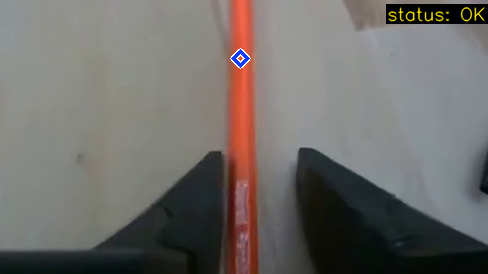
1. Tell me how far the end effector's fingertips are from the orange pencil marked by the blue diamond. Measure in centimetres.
approx. 3.0cm
